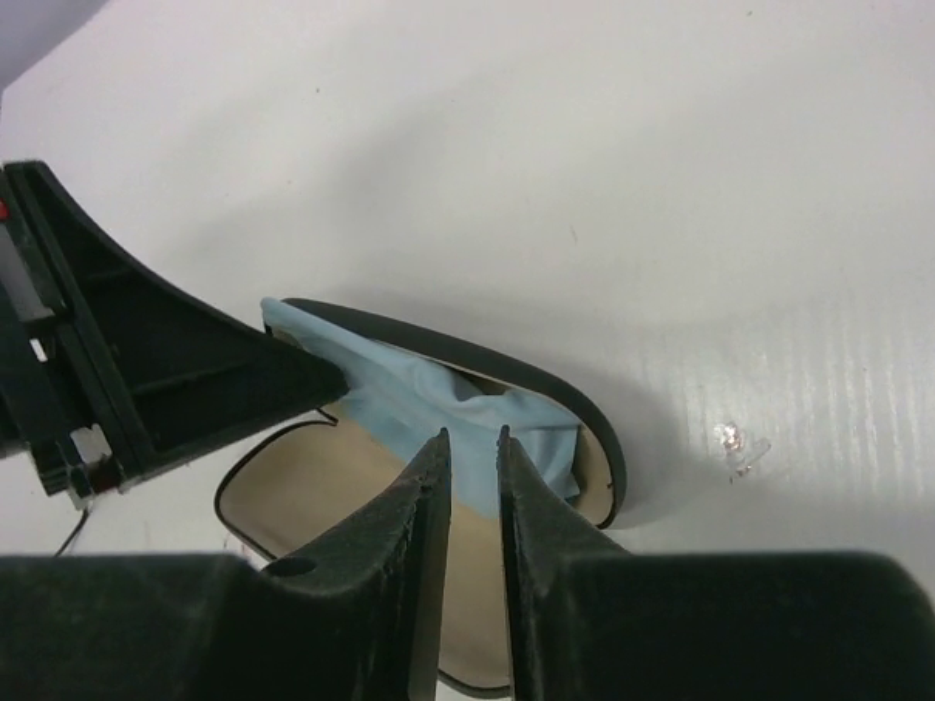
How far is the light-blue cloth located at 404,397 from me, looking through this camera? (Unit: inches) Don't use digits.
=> nine inches
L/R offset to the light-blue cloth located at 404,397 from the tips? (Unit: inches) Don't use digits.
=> left by one inch
